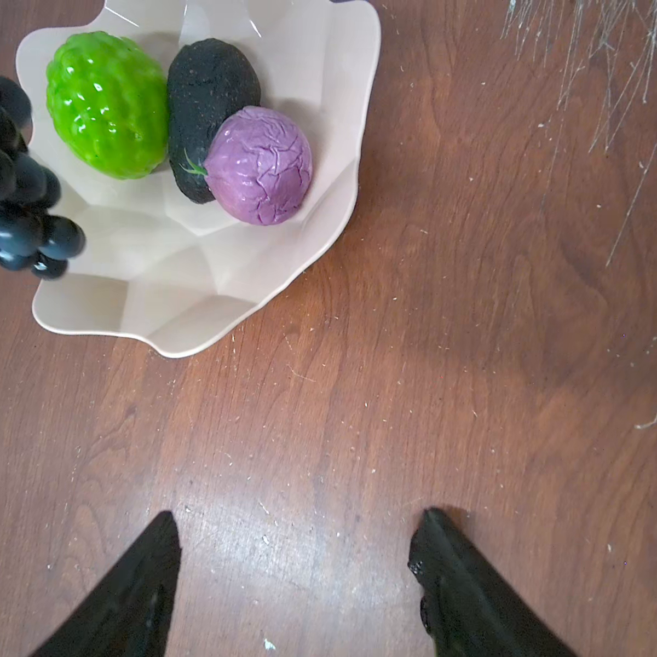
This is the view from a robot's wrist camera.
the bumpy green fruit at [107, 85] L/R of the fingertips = left
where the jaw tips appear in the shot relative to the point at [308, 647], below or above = above
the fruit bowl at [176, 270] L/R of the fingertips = left
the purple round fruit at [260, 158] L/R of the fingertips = left
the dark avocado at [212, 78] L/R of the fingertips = left
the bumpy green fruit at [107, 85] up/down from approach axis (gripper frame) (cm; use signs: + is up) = 11
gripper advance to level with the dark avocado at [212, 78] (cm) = 19
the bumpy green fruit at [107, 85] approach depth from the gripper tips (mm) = 184
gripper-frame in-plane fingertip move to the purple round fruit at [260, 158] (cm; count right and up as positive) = (-2, 7)
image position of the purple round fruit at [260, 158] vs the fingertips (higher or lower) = higher
